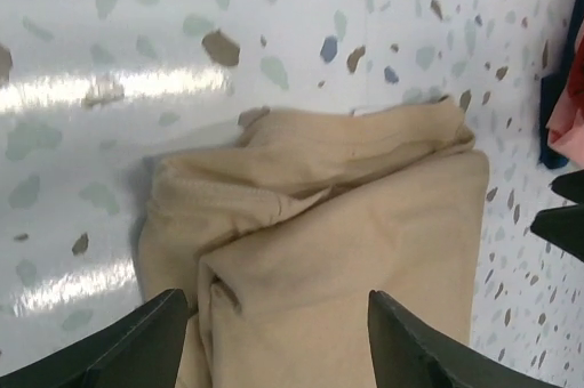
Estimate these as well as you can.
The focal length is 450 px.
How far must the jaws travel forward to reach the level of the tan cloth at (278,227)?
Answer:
2.7 inches
